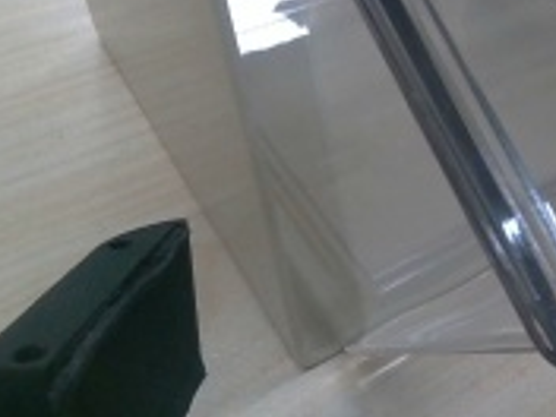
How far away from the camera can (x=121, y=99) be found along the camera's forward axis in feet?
0.652

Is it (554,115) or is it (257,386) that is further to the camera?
(554,115)

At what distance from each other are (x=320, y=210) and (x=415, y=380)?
0.157ft

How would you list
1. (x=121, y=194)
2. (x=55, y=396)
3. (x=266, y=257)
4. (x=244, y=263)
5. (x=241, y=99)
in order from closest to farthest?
(x=55, y=396) → (x=241, y=99) → (x=266, y=257) → (x=244, y=263) → (x=121, y=194)

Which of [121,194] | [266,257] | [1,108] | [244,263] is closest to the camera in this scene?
[266,257]

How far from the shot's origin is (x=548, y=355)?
60 millimetres

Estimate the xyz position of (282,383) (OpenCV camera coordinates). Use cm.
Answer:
(0.1, 3.6, 14.4)

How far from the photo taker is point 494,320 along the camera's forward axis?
0.486ft

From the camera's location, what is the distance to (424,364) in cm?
14.4

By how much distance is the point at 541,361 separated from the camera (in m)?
0.142

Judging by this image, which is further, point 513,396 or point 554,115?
point 554,115

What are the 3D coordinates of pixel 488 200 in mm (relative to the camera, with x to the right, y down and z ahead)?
(19, -1, 62)

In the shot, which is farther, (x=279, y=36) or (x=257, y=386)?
(x=279, y=36)

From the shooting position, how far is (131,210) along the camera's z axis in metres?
0.175

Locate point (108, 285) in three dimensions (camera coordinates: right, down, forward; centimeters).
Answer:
(-1.9, 0.9, 8.1)

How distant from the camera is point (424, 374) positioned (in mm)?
142

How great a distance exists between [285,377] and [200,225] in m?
0.045

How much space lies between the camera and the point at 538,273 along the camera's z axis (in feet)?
0.199

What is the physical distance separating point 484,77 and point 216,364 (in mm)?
113

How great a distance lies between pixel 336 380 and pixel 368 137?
69 millimetres

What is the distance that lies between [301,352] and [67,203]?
0.236ft

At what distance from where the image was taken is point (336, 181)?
175 mm
